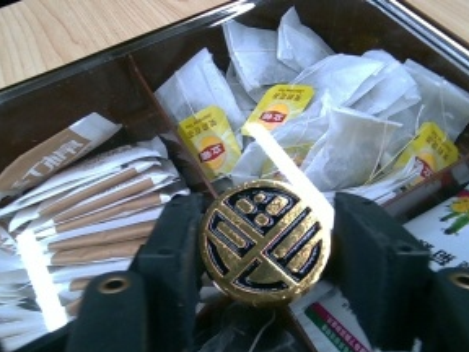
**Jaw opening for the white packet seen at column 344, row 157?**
2.4 cm.

